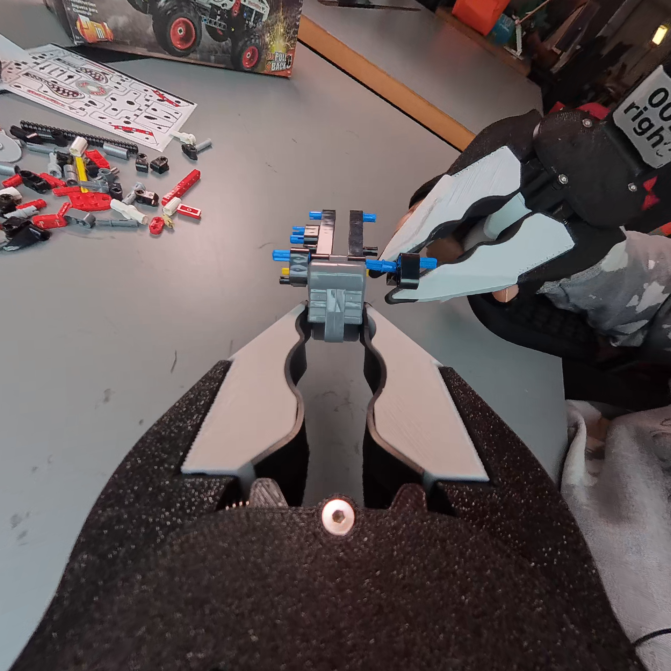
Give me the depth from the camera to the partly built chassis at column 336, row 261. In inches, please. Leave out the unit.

4.6

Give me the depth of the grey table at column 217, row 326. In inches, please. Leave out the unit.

7.6

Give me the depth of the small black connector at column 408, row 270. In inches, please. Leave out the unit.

4.9

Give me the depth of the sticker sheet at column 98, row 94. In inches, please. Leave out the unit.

10.4

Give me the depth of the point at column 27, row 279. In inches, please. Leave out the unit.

6.5

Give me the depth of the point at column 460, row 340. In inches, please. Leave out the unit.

10.7

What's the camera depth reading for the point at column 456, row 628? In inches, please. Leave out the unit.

1.6

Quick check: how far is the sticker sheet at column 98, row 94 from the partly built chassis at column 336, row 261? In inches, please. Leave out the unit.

13.0

